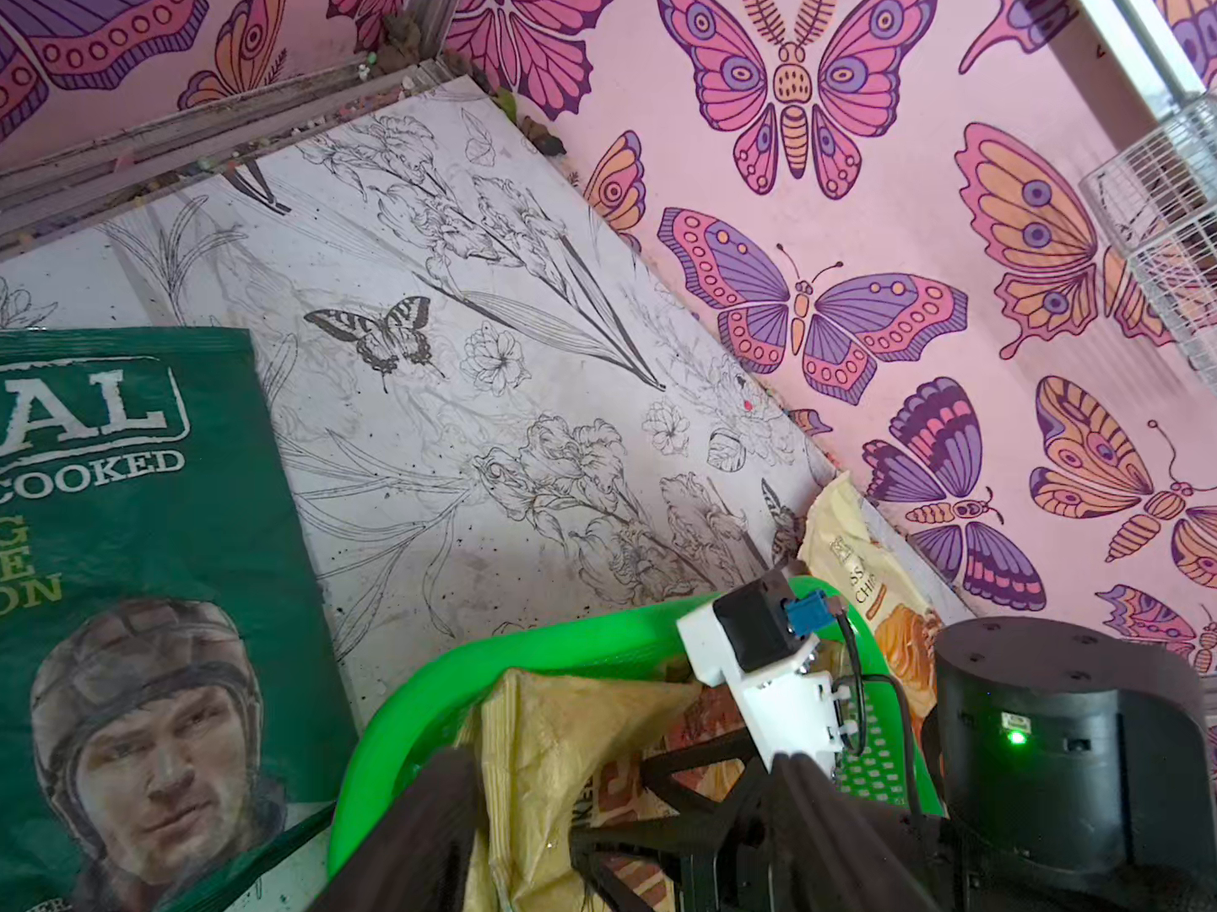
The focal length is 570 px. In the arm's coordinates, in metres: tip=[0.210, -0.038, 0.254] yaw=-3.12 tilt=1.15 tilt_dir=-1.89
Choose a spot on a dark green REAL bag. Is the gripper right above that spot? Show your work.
Dark green REAL bag: pixel (63, 578)
Where the gripper would land: (311, 823)
Error right in the picture ≈ -0.115 m
Error up in the picture ≈ 0.080 m
Picture right, in the arm's axes = (cos(yaw), sin(yaw)) = (cos(-3.12), sin(-3.12)) = (-1.000, -0.022)
Picture up, in the arm's axes = (-sin(yaw), cos(yaw)) = (0.022, -1.000)
Move = error right × picture right + error up × picture up = -0.115 × (-1.000, -0.022) + 0.080 × (0.022, -1.000) = (0.117, -0.077) m
New position = tip + move = (0.210, -0.038) + (0.117, -0.077) = (0.327, -0.115) m
Distance to move = √(0.117² + (-0.077)²) = 0.140 m
Lined up (within 0.02 m)? 0.140 ≥ 0.02, so no
